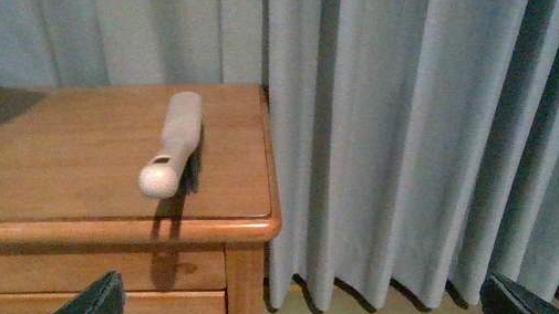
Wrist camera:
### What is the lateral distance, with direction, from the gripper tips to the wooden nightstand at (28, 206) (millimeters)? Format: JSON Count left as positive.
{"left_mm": 236}

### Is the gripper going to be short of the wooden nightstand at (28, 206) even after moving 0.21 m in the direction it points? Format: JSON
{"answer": true}

